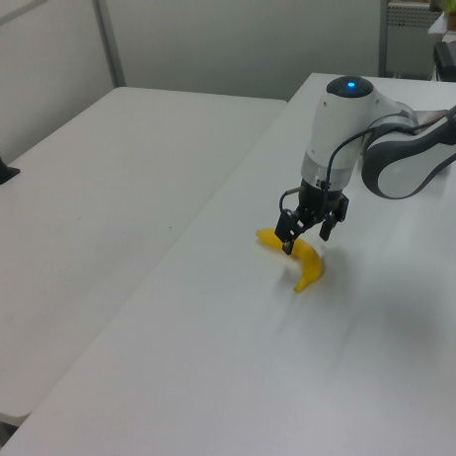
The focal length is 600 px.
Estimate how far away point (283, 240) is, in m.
1.083
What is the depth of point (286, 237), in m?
1.082
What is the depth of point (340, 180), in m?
1.002
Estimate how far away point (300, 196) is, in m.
1.061
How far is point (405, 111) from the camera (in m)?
0.955
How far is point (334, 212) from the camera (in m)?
1.159
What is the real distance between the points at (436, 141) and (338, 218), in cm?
33.0
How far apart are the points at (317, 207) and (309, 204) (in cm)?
1.5
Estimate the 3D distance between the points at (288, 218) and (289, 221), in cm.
0.5
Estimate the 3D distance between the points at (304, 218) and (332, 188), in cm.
9.4
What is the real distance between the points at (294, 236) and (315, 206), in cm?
7.9
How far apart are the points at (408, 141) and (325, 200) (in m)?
0.206
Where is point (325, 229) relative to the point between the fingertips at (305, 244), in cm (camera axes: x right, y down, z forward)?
3.9, -2.9, 0.6
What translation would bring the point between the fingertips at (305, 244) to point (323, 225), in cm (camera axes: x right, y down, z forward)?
3.5, -3.6, 0.8
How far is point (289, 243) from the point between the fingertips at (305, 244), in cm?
5.8
